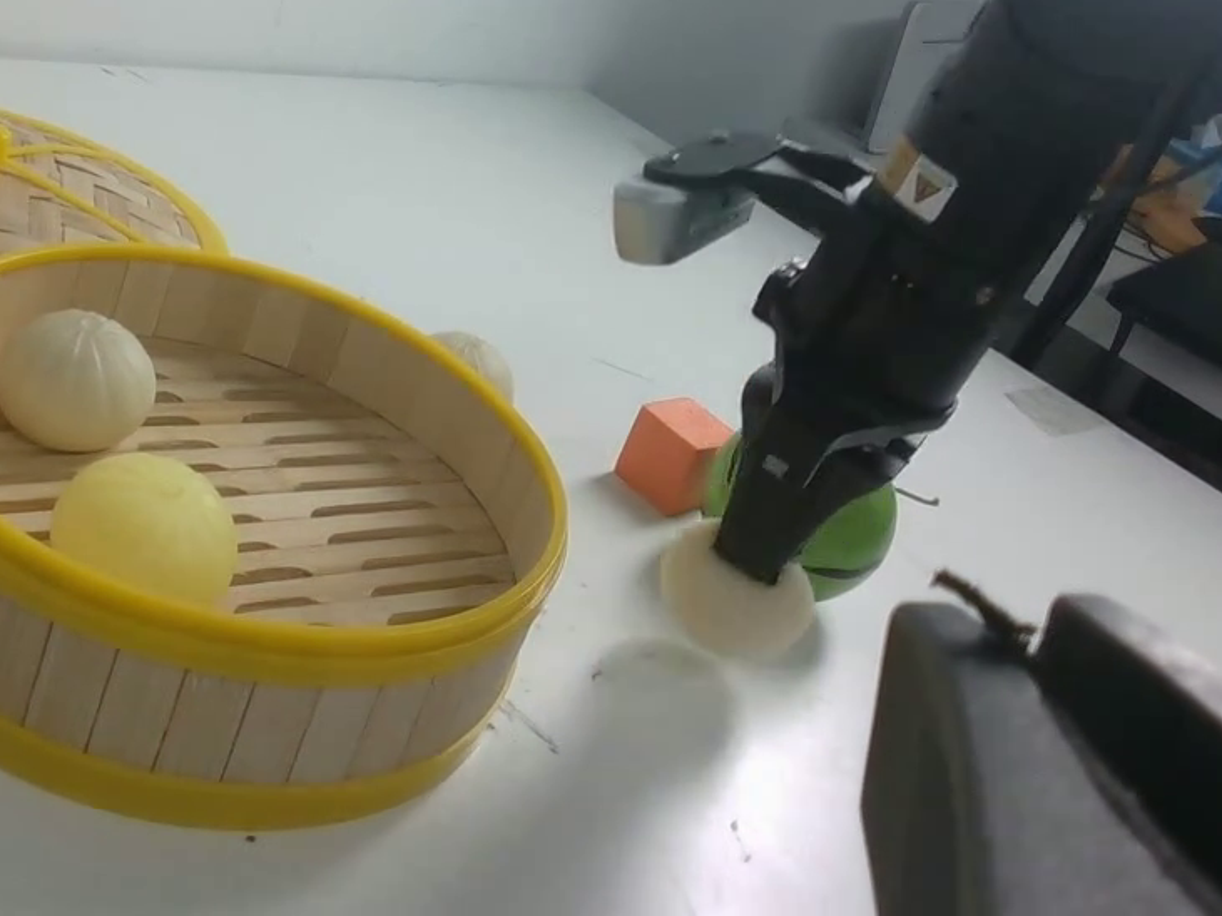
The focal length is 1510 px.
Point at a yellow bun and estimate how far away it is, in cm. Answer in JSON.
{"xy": [142, 525], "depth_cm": 42.0}
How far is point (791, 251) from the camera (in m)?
1.070
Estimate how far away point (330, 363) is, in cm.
57.2
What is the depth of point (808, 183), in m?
0.468
